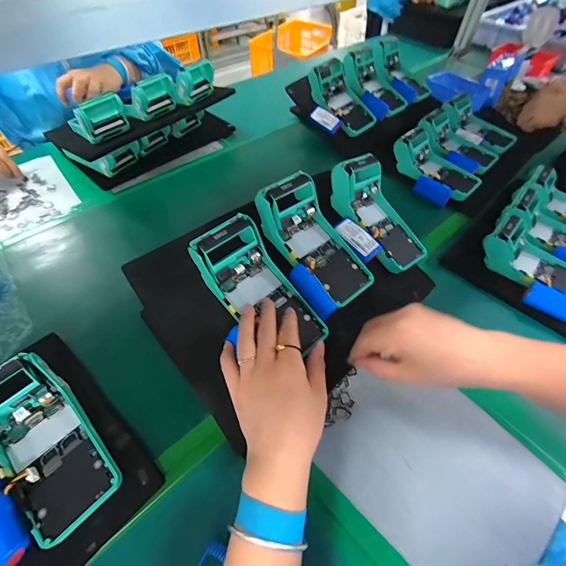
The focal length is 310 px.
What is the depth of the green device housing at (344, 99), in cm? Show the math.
Edges: (318, 64), (360, 134)
Physical size ≈ 18.4 cm
Apparent size = √((360 − 318)² + (134 − 64)²) = 82 px
Distance from the camera = focal length × physical size / apparent size = 310 × 18.4 / 82 = 69.6 cm
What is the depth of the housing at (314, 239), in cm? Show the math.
Edges: (272, 183), (348, 303)
Physical size ≈ 18.3 cm
Apparent size = √((348 − 272)² + (303 − 183)²) = 142 px
Distance from the camera = focal length × physical size / apparent size = 310 × 18.3 / 142 = 40.0 cm
